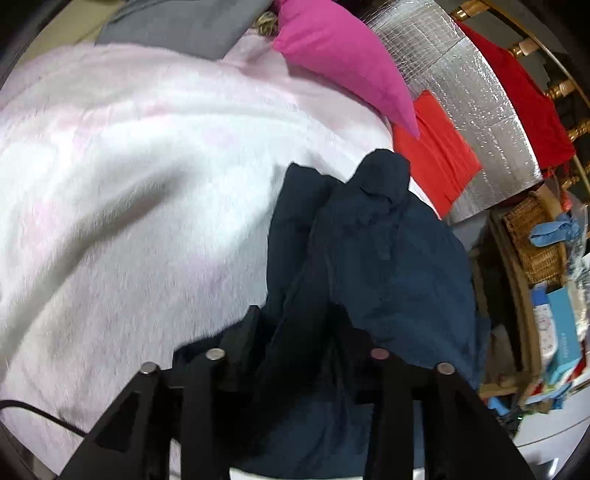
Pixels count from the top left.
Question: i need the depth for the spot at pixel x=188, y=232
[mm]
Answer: 138 mm

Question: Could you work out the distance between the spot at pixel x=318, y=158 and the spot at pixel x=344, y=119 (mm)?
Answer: 189 mm

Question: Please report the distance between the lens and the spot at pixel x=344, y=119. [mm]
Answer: 393 mm

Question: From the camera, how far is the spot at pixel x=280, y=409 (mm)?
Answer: 84 mm

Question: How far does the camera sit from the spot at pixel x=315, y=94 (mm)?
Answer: 365 mm

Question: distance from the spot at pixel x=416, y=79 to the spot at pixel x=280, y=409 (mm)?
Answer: 997 mm

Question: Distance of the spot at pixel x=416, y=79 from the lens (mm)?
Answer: 574 mm

